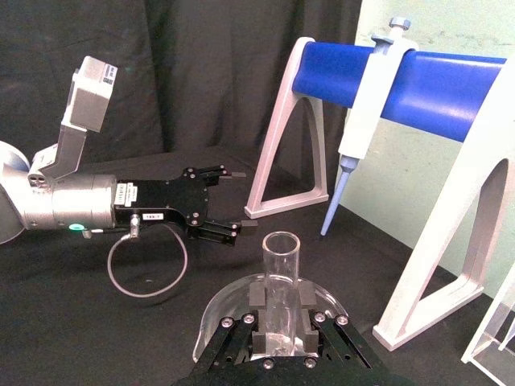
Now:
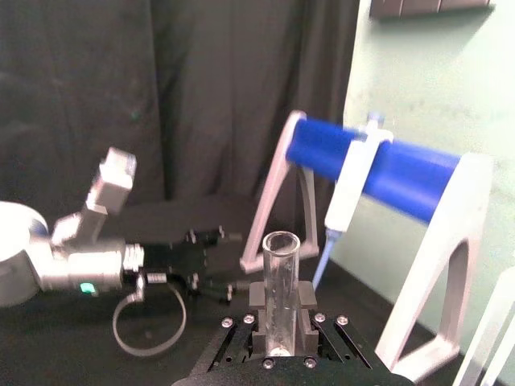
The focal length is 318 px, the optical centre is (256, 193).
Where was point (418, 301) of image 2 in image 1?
[449, 229]
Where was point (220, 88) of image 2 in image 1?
[217, 26]
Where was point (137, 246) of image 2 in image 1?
[130, 184]
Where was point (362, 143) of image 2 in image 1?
[383, 56]
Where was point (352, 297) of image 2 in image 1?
[364, 241]
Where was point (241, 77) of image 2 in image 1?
[239, 13]
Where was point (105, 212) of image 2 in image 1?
[84, 129]
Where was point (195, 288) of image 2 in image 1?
[195, 224]
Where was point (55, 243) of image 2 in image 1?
[32, 172]
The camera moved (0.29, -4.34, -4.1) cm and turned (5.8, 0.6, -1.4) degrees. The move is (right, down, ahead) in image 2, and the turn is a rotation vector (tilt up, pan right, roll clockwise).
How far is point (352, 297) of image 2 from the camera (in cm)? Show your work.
Same point in image 1: (364, 241)
Lens distortion: small
Without the rotation = (364, 241) rotated by (-5.8, -0.6, 1.4) degrees = (361, 277)
Disparity in y = 277 - 297 = -20 px
Pixels from centre = 277 - 193 = 84 px
Depth = (focal length · move down - pixels from centre · move ahead) / disparity = (318 · (-4.34) - 84 · (-4.1)) / (-20) = (-1380.12 - (-344.4)) / (-20) = -1035.72 / (-20) = 51.8 cm
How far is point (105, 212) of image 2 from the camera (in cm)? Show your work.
Same point in image 1: (84, 129)
Lens distortion: small
Without the rotation = (84, 129) rotated by (-5.8, -0.6, 1.4) degrees = (84, 158)
Disparity in y = 158 - 212 = -54 px
Pixels from centre = 158 - 193 = -35 px
Depth = (focal length · move down - pixels from centre · move ahead) / disparity = (318 · (-4.34) - (-35) · (-4.1)) / (-54) = (-1380.12 - 143.5) / (-54) = -1523.62 / (-54) = 28.2 cm
